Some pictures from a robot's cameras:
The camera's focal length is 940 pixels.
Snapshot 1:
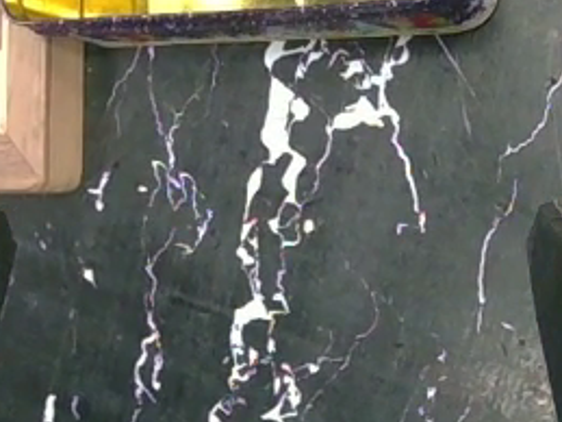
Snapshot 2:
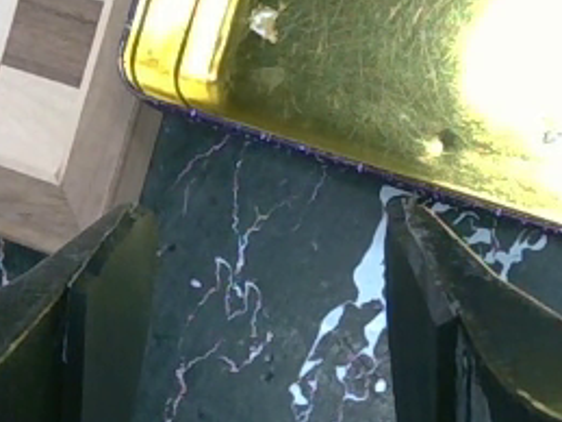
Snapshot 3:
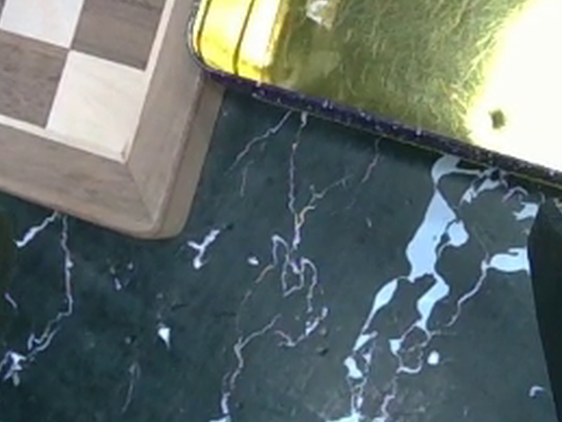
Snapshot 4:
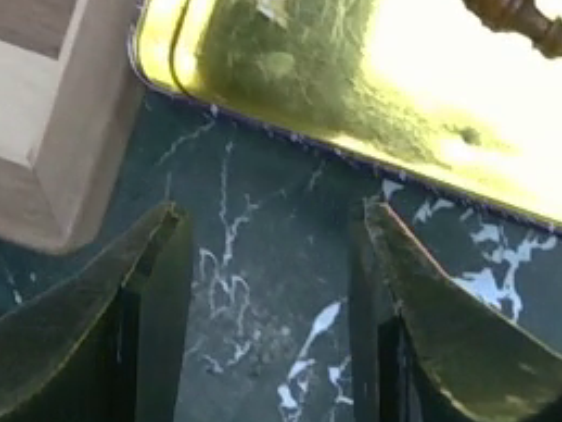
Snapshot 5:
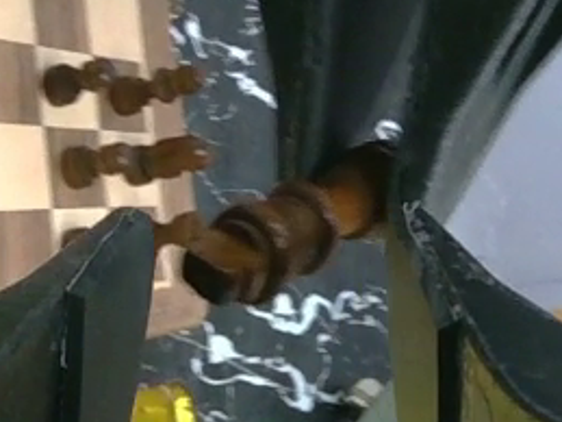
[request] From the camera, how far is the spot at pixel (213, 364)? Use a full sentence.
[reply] The camera is separated from the spot at pixel (213, 364) by 0.454 m.
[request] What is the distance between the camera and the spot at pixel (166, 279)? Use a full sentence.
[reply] In this image, the depth of the spot at pixel (166, 279) is roughly 0.394 m.
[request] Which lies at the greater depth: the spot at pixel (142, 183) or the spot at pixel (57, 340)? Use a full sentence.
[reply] Of the spot at pixel (142, 183) and the spot at pixel (57, 340), the one farther from the camera is the spot at pixel (142, 183).
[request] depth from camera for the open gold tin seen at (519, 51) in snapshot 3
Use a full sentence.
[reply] The estimated depth of the open gold tin seen at (519, 51) in snapshot 3 from the camera is 0.318 m.
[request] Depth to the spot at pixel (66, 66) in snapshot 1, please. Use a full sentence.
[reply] Along the camera's viewing axis, the spot at pixel (66, 66) in snapshot 1 is 0.378 m out.
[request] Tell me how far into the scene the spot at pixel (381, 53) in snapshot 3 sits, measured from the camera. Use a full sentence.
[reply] The spot at pixel (381, 53) in snapshot 3 appears at a camera distance of 0.330 m.
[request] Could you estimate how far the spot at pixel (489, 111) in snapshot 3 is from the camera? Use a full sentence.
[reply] Looking through the camera, the spot at pixel (489, 111) in snapshot 3 is about 0.320 m away.
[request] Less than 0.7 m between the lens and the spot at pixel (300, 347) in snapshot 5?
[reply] yes
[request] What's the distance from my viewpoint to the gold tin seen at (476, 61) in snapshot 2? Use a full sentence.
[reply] Looking through the camera, the gold tin seen at (476, 61) in snapshot 2 is about 0.304 m away.
